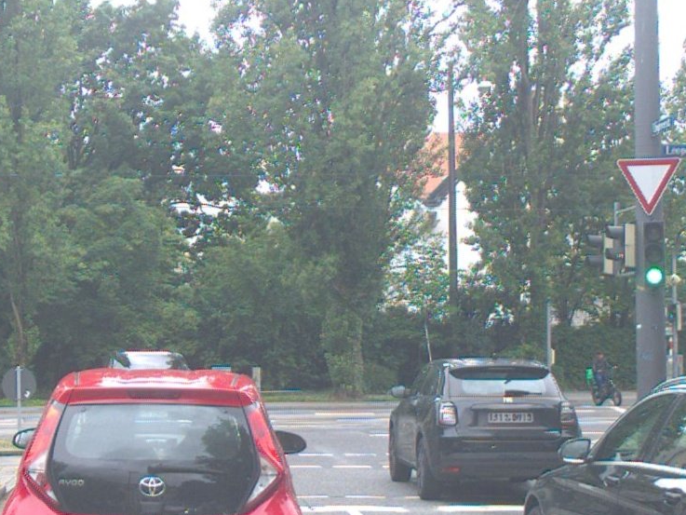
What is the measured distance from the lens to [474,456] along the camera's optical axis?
52.5 feet

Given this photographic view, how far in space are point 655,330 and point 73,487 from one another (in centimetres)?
5638

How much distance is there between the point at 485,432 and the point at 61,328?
42761 millimetres

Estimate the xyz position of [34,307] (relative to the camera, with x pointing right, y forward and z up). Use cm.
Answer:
(-1068, 5154, -164)

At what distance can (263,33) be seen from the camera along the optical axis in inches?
2038

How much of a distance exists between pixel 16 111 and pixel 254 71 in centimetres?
890

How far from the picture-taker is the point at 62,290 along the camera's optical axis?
55.5 meters

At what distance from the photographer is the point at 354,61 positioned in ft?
165

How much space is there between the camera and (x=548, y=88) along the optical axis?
60356 millimetres

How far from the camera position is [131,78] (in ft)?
225

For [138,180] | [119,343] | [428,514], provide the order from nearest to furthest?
[428,514], [119,343], [138,180]

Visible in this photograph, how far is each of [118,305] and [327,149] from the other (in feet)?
41.7

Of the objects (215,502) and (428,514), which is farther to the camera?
(428,514)

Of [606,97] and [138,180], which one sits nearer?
[606,97]

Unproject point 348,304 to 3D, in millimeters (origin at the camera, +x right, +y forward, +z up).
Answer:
(175, 52186, -1522)

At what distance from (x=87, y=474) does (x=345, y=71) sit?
1674 inches

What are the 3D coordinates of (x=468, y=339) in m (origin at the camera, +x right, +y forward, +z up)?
(4.85, 59.10, -3.04)

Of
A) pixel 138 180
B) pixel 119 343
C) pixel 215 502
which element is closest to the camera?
pixel 215 502

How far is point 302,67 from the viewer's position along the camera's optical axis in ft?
171

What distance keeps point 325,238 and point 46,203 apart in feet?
31.2

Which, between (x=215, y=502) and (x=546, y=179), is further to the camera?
(x=546, y=179)

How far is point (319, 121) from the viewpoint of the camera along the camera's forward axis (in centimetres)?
5227

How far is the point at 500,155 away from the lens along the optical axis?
6008cm
